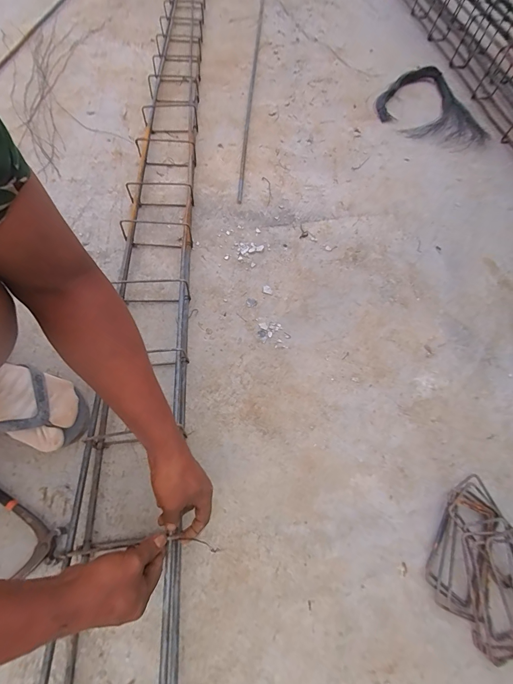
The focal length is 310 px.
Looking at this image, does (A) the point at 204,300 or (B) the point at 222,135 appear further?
(B) the point at 222,135

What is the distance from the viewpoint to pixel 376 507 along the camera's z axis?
498mm

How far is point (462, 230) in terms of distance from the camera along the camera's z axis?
2.584ft

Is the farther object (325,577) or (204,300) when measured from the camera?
(204,300)

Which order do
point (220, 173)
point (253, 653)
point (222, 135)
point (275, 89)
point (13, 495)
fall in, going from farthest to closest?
point (275, 89) > point (222, 135) > point (220, 173) > point (13, 495) > point (253, 653)

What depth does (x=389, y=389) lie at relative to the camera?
23.23 inches

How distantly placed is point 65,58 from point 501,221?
160.4 cm

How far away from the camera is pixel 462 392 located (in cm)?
59.4

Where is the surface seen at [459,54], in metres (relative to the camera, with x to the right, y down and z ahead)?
(0.848, -1.201, 1.275)

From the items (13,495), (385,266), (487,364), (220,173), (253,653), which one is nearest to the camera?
(253,653)

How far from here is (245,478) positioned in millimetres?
506

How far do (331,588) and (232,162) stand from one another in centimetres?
98.6

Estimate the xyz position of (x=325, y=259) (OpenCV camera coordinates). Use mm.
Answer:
(161, -193, 720)

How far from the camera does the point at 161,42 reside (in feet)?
3.927

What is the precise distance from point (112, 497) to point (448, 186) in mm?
1083

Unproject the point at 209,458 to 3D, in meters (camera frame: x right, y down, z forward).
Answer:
(-0.077, 0.191, 0.514)

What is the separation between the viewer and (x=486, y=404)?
58.9cm

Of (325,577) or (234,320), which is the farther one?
(234,320)

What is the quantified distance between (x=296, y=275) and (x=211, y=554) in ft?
1.765

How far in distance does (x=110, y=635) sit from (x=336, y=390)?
481 millimetres

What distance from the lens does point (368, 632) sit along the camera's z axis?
0.433 meters

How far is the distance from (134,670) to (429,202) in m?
1.091

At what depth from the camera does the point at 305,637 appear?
1.404 ft
